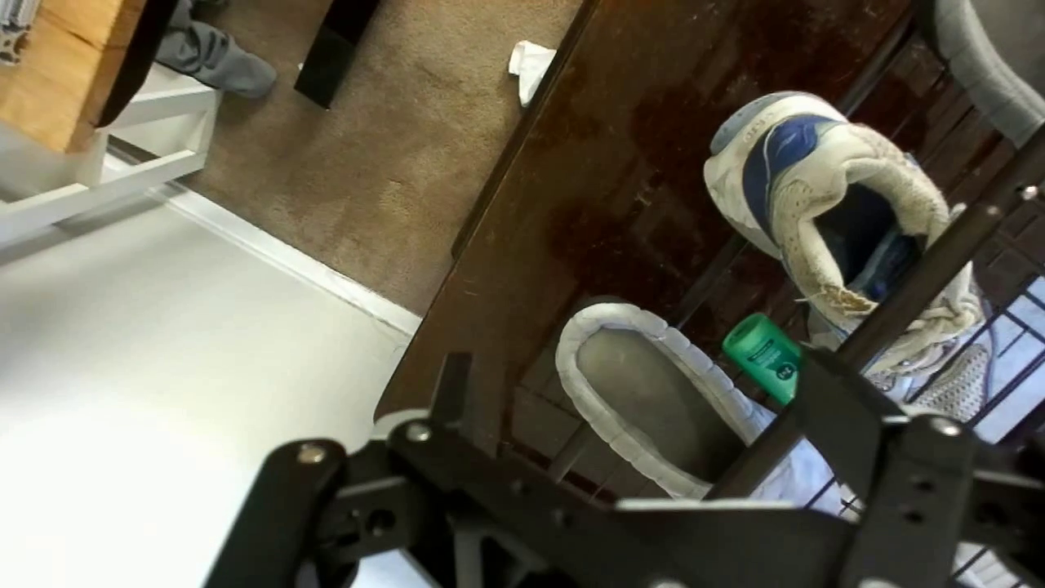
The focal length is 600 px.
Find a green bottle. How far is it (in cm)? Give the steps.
Position in the image: (760, 348)
Edge pixels: (751, 375), (787, 337)
Apparent size = √((787 - 751)² + (375 - 337)²) = 52 px
True size ≈ 3.6 cm
Depth = focal length · true size / apparent size = 600 · 3.6 / 52 = 41.5 cm
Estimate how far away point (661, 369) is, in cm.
40.5
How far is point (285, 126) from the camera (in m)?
1.30
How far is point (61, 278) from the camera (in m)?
0.96
